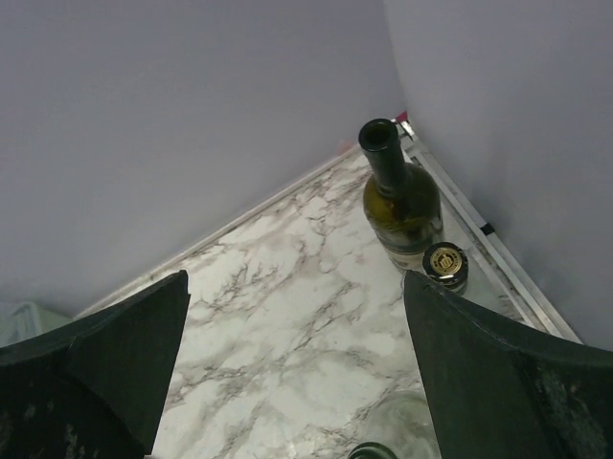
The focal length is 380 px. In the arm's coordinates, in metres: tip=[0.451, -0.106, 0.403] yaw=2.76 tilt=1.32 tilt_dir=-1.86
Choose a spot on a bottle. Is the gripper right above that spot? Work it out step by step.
Bottle: at (400, 191)
Where the gripper would land: (411, 367)
Gap right in the picture: about 0.033 m, ignoring height (the point only appears left of the landing spot because of the viewpoint)
Gap up in the picture: about 0.124 m
Picture right, in the arm's axes = (cos(yaw), sin(yaw)) = (cos(2.76), sin(2.76)) = (-0.928, 0.372)
Picture up, in the arm's axes = (-sin(yaw), cos(yaw)) = (-0.372, -0.928)
Move = gap right * picture right + gap up * picture up = 0.033 * (-0.928, 0.372) + 0.124 * (-0.372, -0.928) = (-0.077, -0.103) m
Target = tip + move = (0.451, -0.106) + (-0.077, -0.103) = (0.374, -0.209) m
Length of the move = sqrt((-0.077)^2 + (-0.103)^2) = 0.129 m
Lined up (within 0.02 m)? 0.129 >= 0.02, so no
